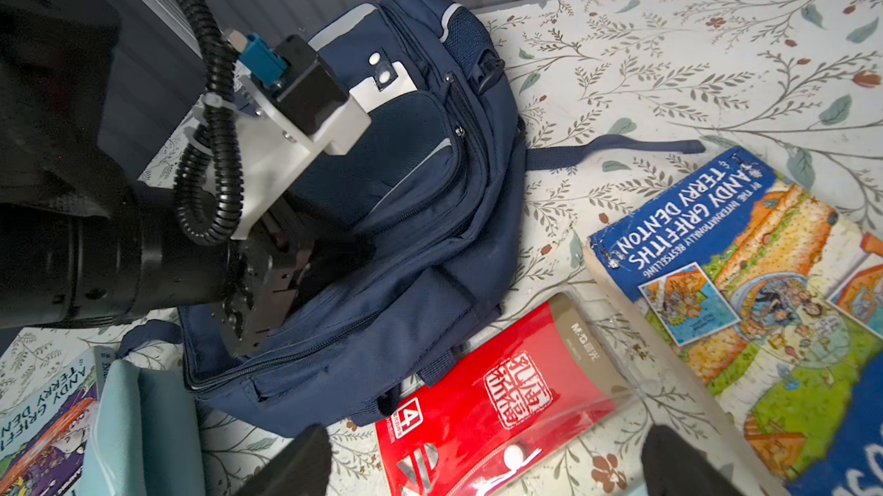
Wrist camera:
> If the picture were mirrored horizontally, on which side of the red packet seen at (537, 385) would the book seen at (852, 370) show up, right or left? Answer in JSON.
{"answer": "left"}
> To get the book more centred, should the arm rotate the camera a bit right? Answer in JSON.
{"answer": "yes"}
